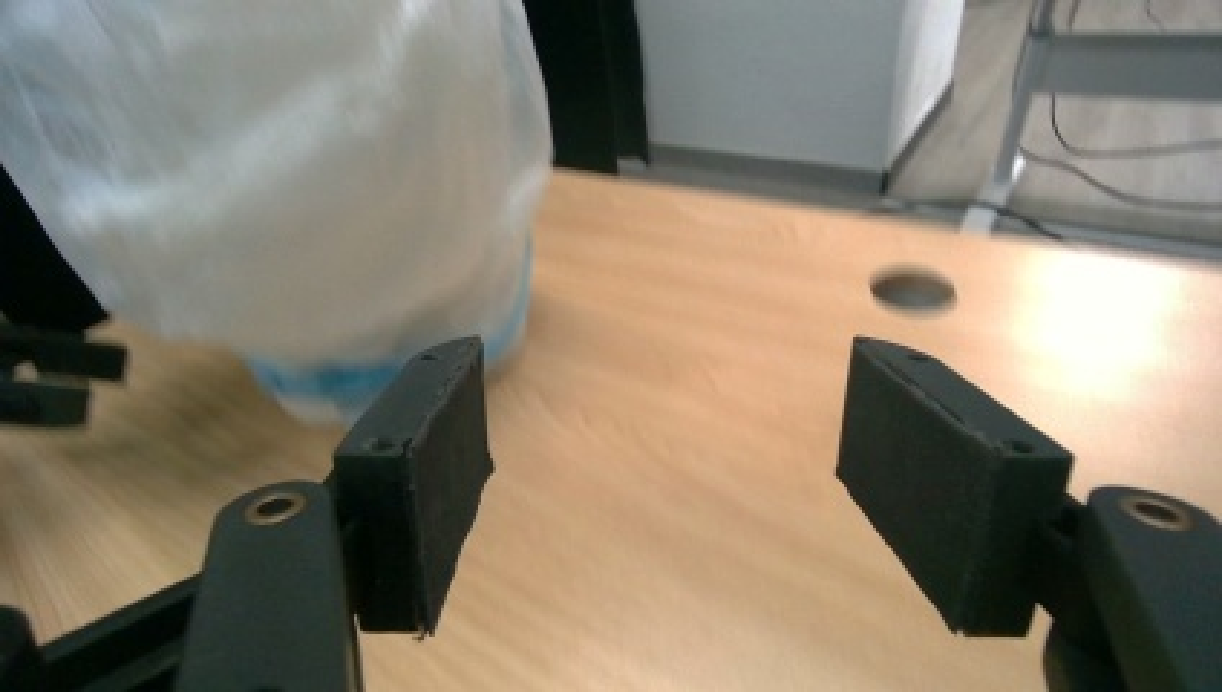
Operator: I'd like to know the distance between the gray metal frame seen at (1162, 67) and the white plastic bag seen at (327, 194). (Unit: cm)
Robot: around 177.5 centimeters
